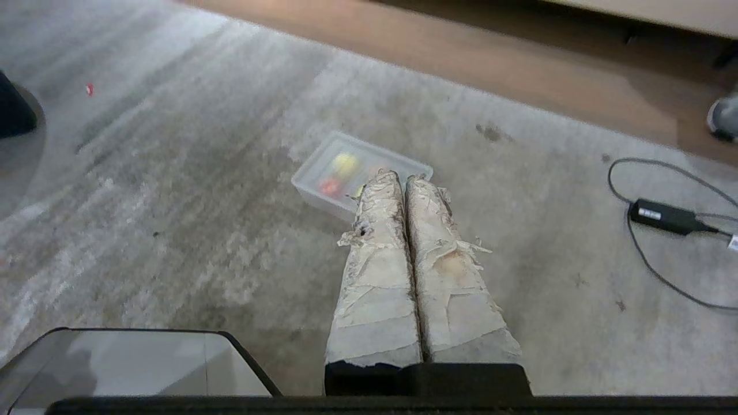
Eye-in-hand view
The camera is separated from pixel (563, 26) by 120.8 centimetres.
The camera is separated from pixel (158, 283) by 76.3 centimetres.
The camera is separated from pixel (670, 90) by 102.6 centimetres.
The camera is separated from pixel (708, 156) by 89.5 centimetres.
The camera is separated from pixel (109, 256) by 80.3 centimetres.
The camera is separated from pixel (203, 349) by 44.8 centimetres.
